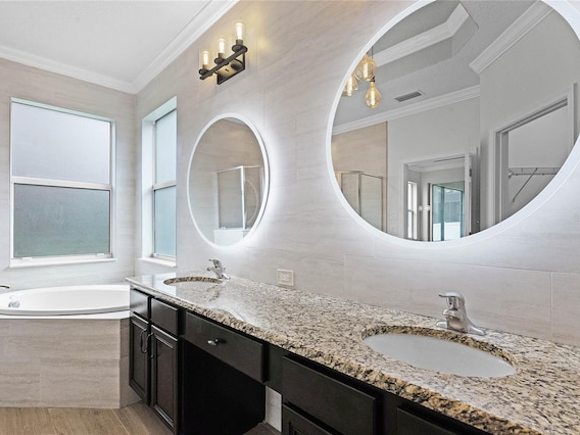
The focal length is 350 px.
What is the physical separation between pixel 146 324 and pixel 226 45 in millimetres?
1922

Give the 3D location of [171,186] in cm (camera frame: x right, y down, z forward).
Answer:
(-116, -30, 337)

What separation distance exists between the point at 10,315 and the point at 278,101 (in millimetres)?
2276

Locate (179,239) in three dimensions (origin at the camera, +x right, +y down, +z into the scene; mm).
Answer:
(-940, 186, 2937)

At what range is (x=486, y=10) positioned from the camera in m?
1.19

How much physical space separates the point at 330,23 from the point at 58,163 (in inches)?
120

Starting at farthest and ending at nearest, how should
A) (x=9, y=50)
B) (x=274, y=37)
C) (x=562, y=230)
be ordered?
(x=9, y=50), (x=274, y=37), (x=562, y=230)

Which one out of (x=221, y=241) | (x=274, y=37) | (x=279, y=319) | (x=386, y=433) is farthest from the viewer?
(x=221, y=241)

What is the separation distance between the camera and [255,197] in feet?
7.08

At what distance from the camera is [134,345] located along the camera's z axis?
2242 millimetres

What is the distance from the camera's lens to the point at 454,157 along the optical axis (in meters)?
1.27

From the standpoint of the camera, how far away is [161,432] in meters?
2.03

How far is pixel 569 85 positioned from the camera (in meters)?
1.03

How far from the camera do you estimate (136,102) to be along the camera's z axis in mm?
3804

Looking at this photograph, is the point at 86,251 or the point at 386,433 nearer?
the point at 386,433

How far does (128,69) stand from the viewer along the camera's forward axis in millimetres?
3405

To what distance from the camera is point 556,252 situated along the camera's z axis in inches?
41.3

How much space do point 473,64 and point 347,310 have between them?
101cm

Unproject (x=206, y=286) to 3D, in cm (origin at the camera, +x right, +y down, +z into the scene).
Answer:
(-49, 40, 203)

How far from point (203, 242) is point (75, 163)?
193 centimetres

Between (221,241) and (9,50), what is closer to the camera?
(221,241)

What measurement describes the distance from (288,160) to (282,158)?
0.06 m

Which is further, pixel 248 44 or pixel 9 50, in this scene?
pixel 9 50
